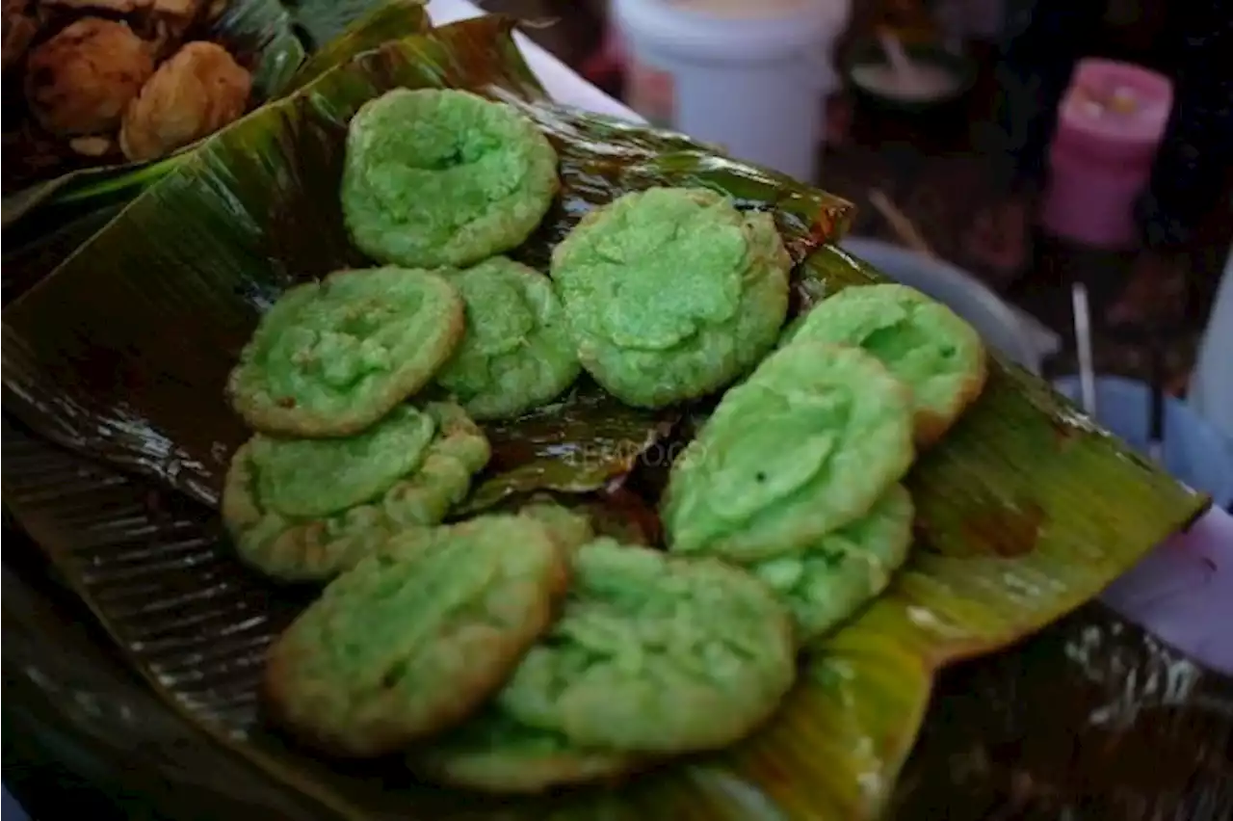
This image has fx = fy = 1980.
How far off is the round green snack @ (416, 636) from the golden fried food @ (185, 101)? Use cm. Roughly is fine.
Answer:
28 cm.
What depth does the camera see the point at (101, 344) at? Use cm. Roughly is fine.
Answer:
67 cm.
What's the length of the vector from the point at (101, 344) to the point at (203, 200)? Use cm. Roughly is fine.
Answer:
7 cm.
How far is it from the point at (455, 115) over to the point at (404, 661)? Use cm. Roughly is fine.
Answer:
25 cm.
